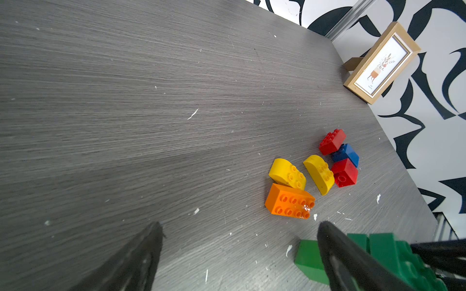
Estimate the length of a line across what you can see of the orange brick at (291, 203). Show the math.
True size ≈ 6.4 cm
Edge pixels: (267, 197), (312, 208)
Size in the image = √((312 - 267)² + (208 - 197)²) = 46 px
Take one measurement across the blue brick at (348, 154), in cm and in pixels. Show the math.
True size ≈ 4.8 cm
Edge pixels: (335, 151), (358, 157)
Size in the image = √((358 - 335)² + (157 - 151)²) = 24 px
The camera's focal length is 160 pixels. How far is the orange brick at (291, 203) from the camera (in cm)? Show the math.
Depth = focal length × true size / size in the image = 160 × 6.4 / 46 = 22.3 cm
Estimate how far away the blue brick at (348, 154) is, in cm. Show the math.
Depth = focal length × true size / size in the image = 160 × 4.8 / 24 = 32.0 cm
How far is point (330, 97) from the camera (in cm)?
46.8
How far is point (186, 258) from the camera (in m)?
0.16
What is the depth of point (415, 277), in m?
0.12
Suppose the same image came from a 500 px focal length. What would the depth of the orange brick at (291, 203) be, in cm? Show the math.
Depth = focal length × true size / size in the image = 500 × 6.4 / 46 = 69.6 cm
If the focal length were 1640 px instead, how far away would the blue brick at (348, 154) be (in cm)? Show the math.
Depth = focal length × true size / size in the image = 1640 × 4.8 / 24 = 328.0 cm
